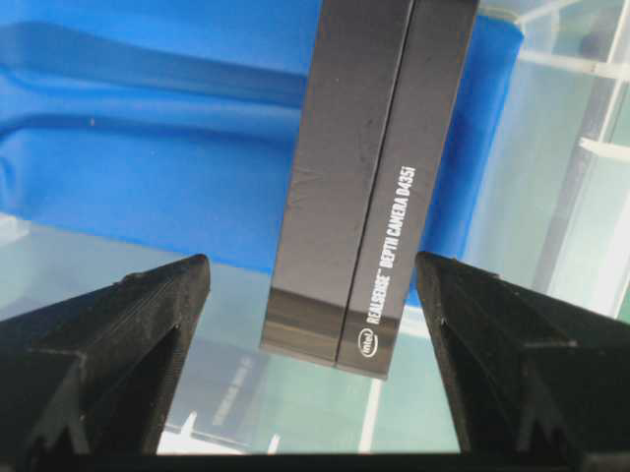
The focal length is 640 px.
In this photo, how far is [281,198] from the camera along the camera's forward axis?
329 millimetres

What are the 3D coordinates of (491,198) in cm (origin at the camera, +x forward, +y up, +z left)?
(30.8, 2.2, -8.6)

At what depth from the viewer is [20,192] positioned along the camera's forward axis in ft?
1.153

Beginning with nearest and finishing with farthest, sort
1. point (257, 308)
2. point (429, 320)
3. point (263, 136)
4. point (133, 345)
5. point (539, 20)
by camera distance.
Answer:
point (133, 345) → point (429, 320) → point (539, 20) → point (263, 136) → point (257, 308)

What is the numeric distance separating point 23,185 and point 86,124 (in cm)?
5.3

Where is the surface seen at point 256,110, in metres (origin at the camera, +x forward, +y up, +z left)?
(0.319, 0.066, 0.028)

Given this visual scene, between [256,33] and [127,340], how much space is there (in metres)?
0.227

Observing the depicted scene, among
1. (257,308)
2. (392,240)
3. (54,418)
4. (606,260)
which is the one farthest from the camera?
(257,308)

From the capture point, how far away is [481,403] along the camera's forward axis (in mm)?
122

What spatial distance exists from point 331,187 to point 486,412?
0.128 meters

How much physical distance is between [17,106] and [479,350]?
11.94 inches

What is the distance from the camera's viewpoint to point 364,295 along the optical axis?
0.240 metres

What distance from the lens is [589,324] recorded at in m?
0.100

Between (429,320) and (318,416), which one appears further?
(318,416)

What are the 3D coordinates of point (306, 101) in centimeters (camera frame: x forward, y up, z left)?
(22.8, 5.1, 0.2)

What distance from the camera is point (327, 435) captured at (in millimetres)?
396

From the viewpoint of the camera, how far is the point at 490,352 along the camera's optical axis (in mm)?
111

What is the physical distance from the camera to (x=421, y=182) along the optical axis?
0.227 metres

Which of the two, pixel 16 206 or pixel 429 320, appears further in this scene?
pixel 16 206

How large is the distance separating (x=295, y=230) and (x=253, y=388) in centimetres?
18.1

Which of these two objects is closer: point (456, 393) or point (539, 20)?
point (456, 393)

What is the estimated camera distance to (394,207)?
0.231 metres

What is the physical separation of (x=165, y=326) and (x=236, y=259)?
20.7cm
